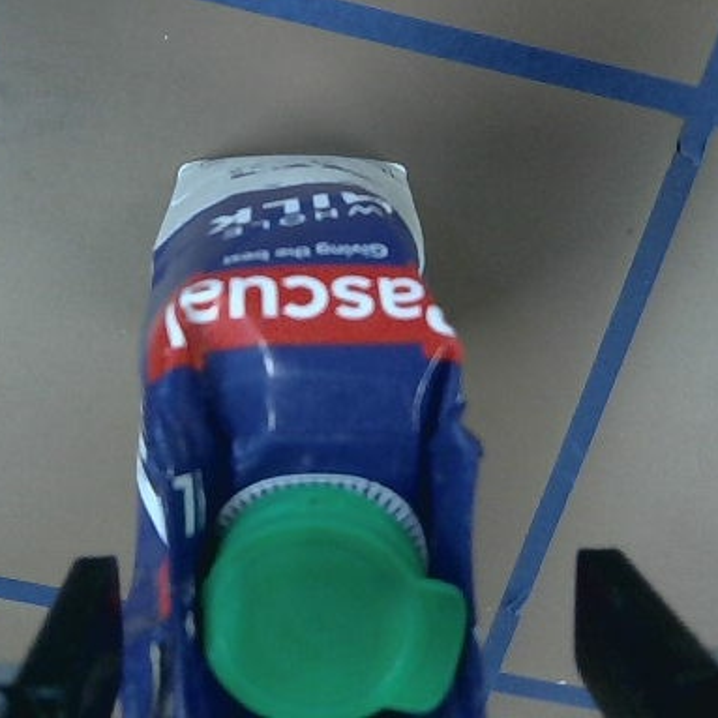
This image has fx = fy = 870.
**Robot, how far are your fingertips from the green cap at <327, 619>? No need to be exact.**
~5 cm

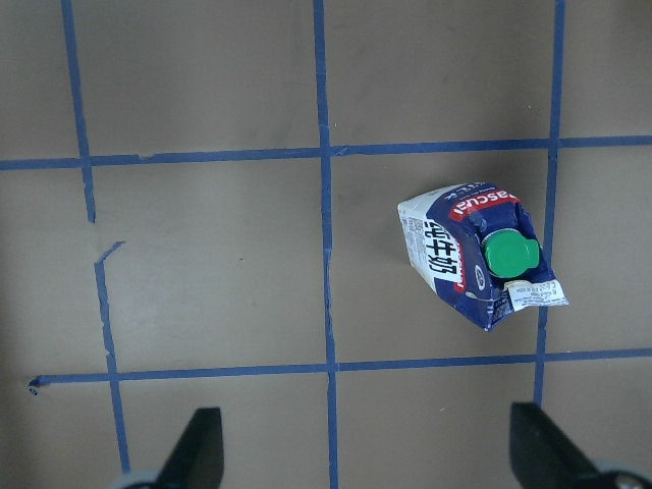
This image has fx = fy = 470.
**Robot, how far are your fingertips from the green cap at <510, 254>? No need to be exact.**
~20 cm

